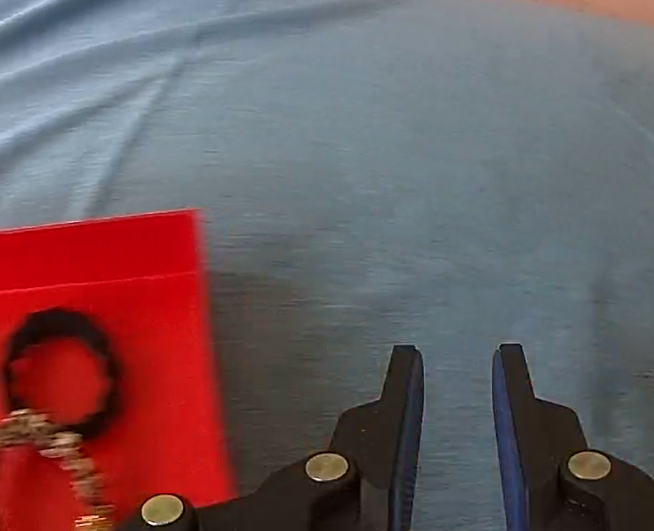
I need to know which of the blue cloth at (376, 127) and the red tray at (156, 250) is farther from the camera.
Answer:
The more distant is the blue cloth.
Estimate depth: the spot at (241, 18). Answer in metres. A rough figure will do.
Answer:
It's 0.38m away.
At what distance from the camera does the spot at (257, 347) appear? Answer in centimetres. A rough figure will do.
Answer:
Roughly 21cm from the viewpoint.
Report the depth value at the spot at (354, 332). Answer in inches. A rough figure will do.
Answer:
That's 9in.
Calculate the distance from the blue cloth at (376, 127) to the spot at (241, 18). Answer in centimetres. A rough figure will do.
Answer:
About 16cm apart.
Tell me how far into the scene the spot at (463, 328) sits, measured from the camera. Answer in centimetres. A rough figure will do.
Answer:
Approximately 22cm.
